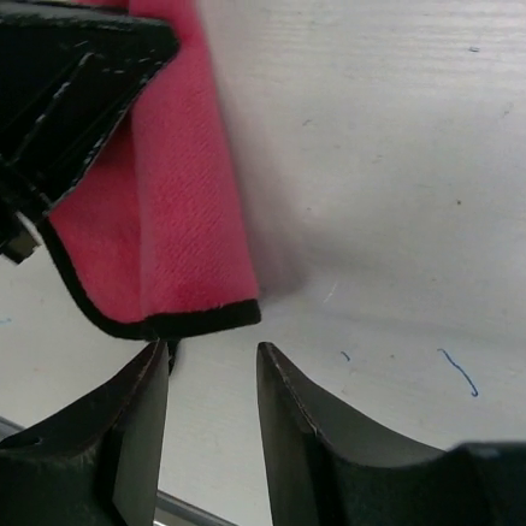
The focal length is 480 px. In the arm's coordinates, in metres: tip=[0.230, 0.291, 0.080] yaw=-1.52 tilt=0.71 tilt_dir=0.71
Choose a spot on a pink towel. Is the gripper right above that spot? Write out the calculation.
Pink towel: at (146, 241)
Spot straight below the gripper: (251, 319)
Gap right in the picture ≈ -0.041 m
Gap up in the picture ≈ 0.026 m
Picture right, in the arm's axes = (cos(yaw), sin(yaw)) = (cos(-1.52), sin(-1.52)) = (0.051, -0.999)
Picture up, in the arm's axes = (-sin(yaw), cos(yaw)) = (0.999, 0.051)
Move = gap right × picture right + gap up × picture up = -0.041 × (0.051, -0.999) + 0.026 × (0.999, 0.051) = (0.024, 0.042) m
Target = tip + move = (0.230, 0.291) + (0.024, 0.042) = (0.254, 0.333) m
Length of the move = √(0.024² + 0.042²) = 0.048 m
Lined up (within 0.02 m)? 0.048 ≥ 0.02, so no
